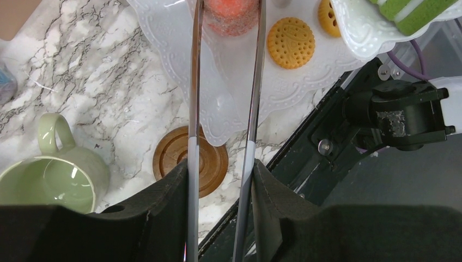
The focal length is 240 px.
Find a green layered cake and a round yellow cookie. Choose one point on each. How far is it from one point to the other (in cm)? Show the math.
Green layered cake: at (411, 13), depth ≈ 9.6 cm
Round yellow cookie: at (291, 37), depth ≈ 22.2 cm
Difference in the image plane ≈ 4.5 cm
Depth difference = 22.2 - 9.6 = 12.6 cm
Total distance = sqrt(difference in the image plane^2 + depth difference^2) = sqrt(4.5^2 + 12.6^2) = 13.4 cm
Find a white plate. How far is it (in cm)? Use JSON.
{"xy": [164, 15], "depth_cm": 31.0}
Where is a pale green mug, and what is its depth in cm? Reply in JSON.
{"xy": [61, 177], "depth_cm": 29.9}
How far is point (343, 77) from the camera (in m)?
0.423
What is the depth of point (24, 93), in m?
0.283
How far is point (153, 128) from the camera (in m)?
0.332
